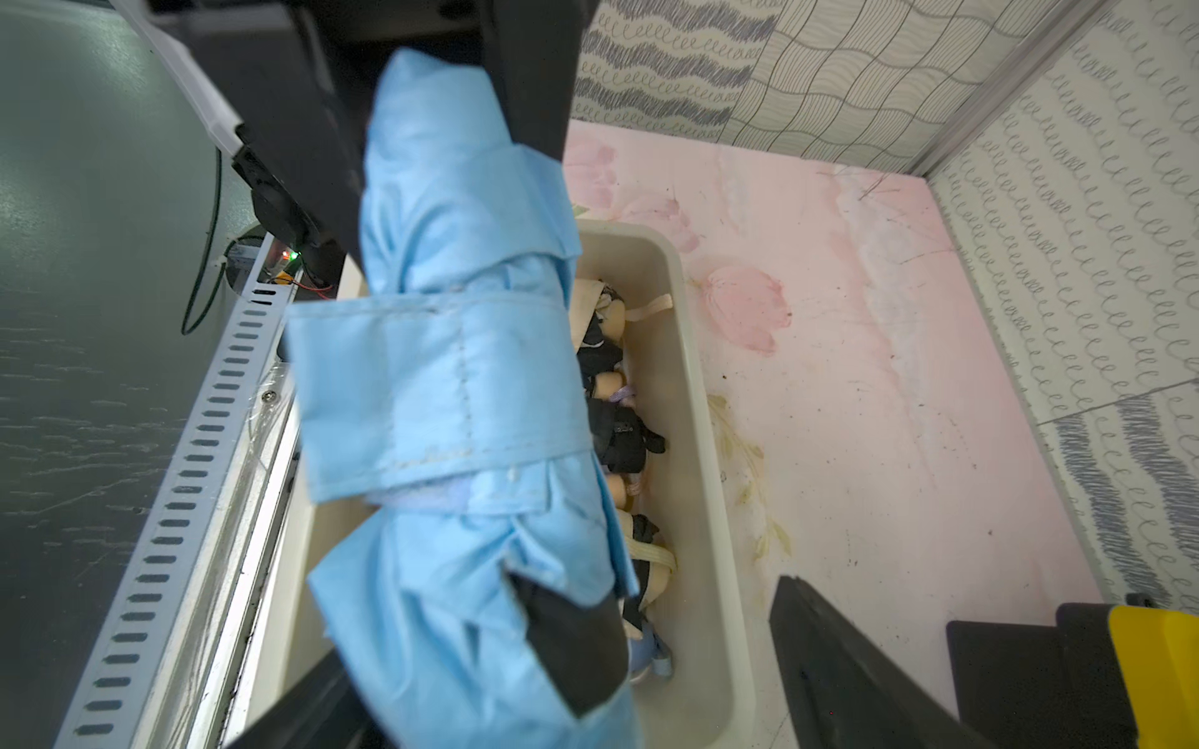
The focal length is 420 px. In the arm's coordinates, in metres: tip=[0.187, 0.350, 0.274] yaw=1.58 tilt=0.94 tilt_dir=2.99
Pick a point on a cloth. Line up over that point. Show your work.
Cloth: at (443, 412)
Where the gripper would land: (596, 605)
Error right in the image ≈ -0.036 m
Error up in the image ≈ 0.029 m
Image right, in the arm's axes = (cos(yaw), sin(yaw)) = (cos(1.58), sin(1.58)) = (-0.009, 1.000)
Image up, in the arm's axes = (-sin(yaw), cos(yaw)) = (-1.000, -0.009)
Move = error right × image right + error up × image up = -0.036 × (-0.009, 1.000) + 0.029 × (-1.000, -0.009) = (-0.029, -0.036) m
New position = tip + move = (0.187, 0.350) + (-0.029, -0.036) = (0.158, 0.314) m
Length of the move = √((-0.029)² + (-0.036)²) = 0.046 m
Lined up before moving (within 0.02 m)? 0.046 ≥ 0.02, so no
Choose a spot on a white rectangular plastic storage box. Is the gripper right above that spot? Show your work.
White rectangular plastic storage box: at (697, 708)
Where the gripper would land: (596, 605)
Error right in the image ≈ 0.084 m
Error up in the image ≈ -0.047 m
Image right, in the arm's axes = (cos(yaw), sin(yaw)) = (cos(1.58), sin(1.58)) = (-0.009, 1.000)
Image up, in the arm's axes = (-sin(yaw), cos(yaw)) = (-1.000, -0.009)
Move = error right × image right + error up × image up = 0.084 × (-0.009, 1.000) + (-0.047) × (-1.000, -0.009) = (0.046, 0.084) m
New position = tip + move = (0.187, 0.350) + (0.046, 0.084) = (0.233, 0.434) m
Length of the move = √(0.046² + 0.084²) = 0.096 m
Lined up (within 0.02 m)? 0.096 ≥ 0.02, so no
